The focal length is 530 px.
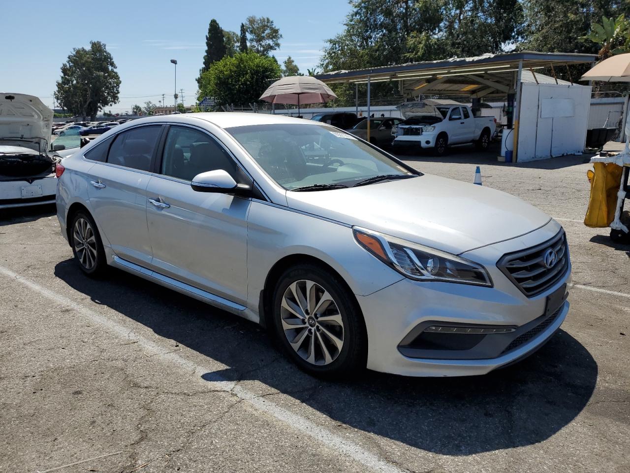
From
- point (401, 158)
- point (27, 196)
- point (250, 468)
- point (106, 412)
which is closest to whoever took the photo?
point (250, 468)

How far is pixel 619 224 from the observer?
6312mm

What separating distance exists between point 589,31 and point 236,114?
121ft

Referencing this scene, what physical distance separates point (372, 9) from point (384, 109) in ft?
52.2

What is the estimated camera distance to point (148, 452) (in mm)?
2674

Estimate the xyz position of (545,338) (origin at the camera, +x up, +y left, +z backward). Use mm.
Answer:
(-601, -1360, -3156)

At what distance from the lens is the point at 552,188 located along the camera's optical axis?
1150cm

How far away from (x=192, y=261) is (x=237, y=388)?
1.14 meters

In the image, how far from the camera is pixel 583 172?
46.8ft

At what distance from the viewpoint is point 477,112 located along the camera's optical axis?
2297 cm

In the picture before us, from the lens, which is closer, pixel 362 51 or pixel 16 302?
pixel 16 302

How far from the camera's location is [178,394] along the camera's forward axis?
321 centimetres

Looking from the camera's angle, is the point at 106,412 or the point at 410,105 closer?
the point at 106,412

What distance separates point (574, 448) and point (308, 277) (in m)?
1.64

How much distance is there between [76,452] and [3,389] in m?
0.98

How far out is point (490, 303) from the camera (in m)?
2.83

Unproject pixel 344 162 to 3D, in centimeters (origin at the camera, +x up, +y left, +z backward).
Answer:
(58, -23, -421)

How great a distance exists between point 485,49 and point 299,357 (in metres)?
41.6

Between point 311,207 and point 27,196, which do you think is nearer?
point 311,207

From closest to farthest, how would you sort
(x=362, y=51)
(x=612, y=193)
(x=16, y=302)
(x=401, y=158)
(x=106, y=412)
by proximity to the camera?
(x=106, y=412) → (x=16, y=302) → (x=612, y=193) → (x=401, y=158) → (x=362, y=51)

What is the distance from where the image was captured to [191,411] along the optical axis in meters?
3.03

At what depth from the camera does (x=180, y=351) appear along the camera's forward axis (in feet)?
12.5

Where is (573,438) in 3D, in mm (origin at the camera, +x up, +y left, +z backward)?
(-1031, -1317, -2725)
